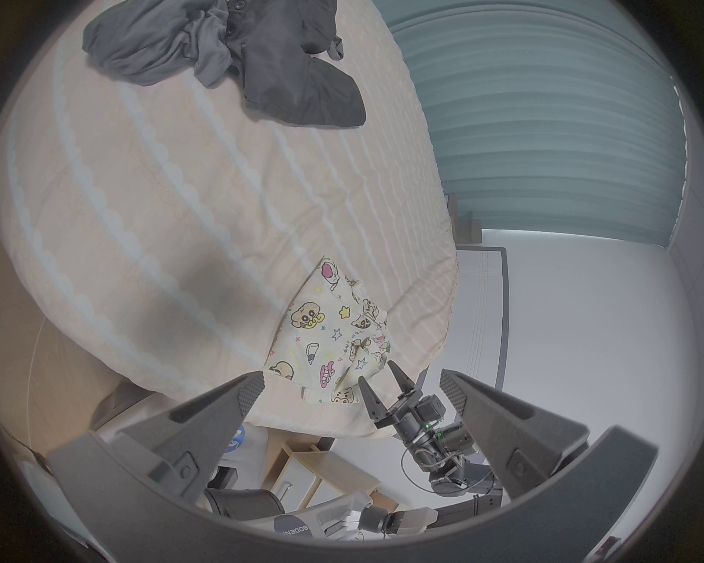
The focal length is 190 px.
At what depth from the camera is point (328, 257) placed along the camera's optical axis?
329 millimetres

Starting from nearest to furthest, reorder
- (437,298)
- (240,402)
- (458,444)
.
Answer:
(240,402) < (458,444) < (437,298)

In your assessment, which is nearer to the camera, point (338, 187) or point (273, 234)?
point (273, 234)

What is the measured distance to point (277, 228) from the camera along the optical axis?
24.4 centimetres

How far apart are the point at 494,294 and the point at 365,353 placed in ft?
3.895

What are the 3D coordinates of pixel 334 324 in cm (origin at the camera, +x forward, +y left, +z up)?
(29.6, 2.7, -6.7)

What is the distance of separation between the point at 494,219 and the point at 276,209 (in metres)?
1.912

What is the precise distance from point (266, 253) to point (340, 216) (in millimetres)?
167

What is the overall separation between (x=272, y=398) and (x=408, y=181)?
2.392 feet

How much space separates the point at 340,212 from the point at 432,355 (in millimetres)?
754

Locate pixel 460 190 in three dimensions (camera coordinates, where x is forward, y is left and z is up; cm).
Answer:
(143.5, -96.3, 80.0)

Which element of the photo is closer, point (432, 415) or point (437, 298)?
point (432, 415)

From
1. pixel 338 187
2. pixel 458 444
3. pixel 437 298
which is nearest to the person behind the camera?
pixel 458 444

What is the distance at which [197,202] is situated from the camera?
159 millimetres

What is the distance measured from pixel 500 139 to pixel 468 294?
114.2 cm

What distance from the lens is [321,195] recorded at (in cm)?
30.2

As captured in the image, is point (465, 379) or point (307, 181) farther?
point (307, 181)

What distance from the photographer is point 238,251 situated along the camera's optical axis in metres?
0.205

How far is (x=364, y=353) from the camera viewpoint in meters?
0.373

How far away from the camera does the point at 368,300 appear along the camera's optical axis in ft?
1.470

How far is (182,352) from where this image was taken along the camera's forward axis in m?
0.156

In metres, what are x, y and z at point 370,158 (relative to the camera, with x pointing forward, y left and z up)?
(0.414, -0.046, 0.299)

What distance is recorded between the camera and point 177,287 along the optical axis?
15.1 cm
